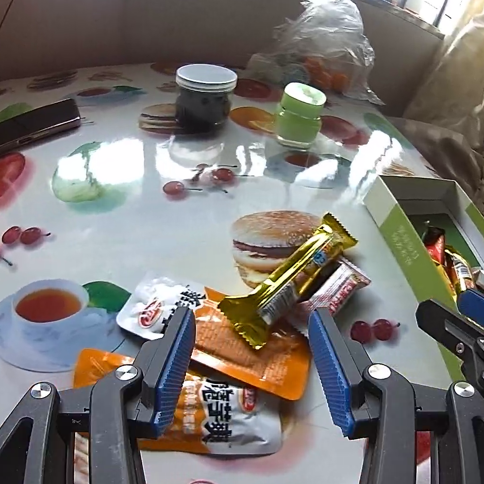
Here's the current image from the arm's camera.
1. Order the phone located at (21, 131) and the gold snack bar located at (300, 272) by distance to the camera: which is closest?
The gold snack bar.
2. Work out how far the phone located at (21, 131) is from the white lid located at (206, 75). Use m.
Around 0.227 meters.
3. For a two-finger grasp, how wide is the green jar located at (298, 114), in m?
Around 0.048 meters.
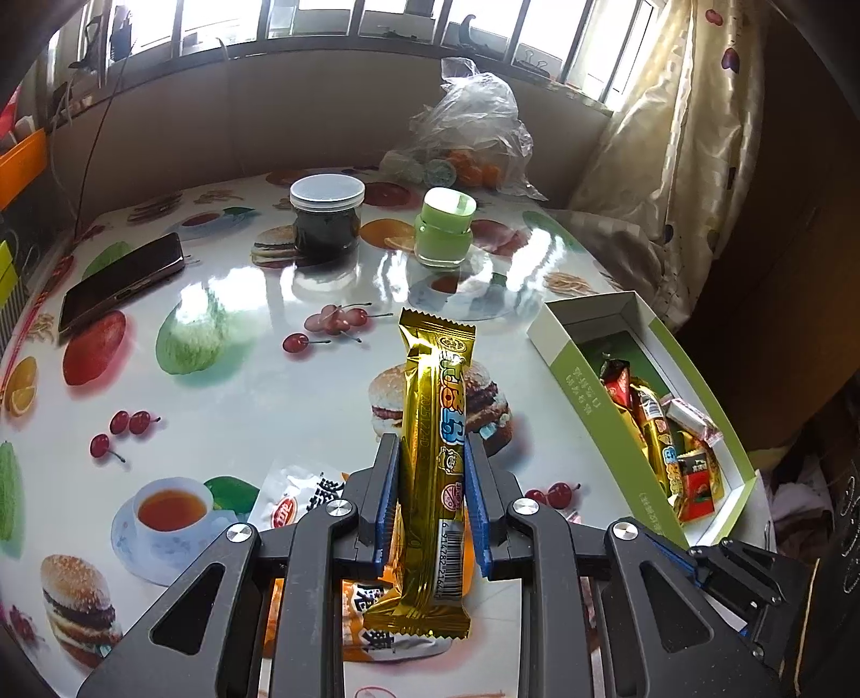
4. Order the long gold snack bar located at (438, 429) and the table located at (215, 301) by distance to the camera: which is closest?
The long gold snack bar.
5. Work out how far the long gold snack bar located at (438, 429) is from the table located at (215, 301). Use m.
Around 0.227 meters.
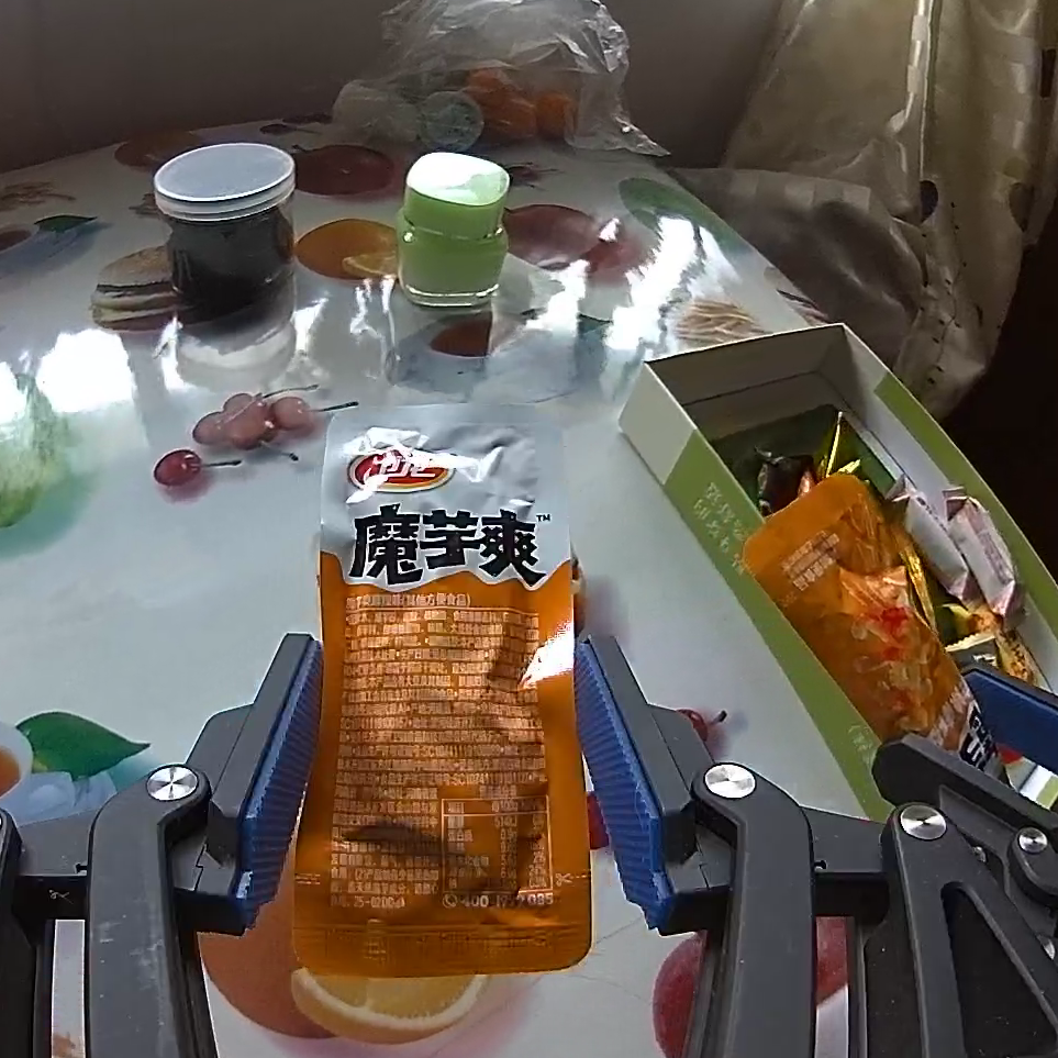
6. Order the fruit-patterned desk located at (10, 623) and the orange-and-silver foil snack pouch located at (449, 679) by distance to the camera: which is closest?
The orange-and-silver foil snack pouch.
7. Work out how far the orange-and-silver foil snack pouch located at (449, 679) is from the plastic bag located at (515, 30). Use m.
Around 0.432 meters.
